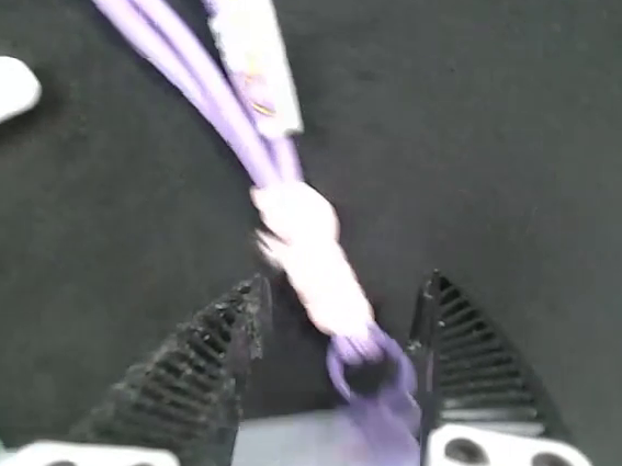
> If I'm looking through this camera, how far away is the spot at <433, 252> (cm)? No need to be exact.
16 centimetres
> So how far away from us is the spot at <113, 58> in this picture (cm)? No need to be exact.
14 centimetres
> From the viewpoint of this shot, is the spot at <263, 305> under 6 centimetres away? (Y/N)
N
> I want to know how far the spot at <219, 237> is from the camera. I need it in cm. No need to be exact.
15 centimetres
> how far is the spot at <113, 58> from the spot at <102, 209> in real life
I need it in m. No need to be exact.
0.04 metres
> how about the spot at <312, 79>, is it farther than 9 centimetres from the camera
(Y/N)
Y
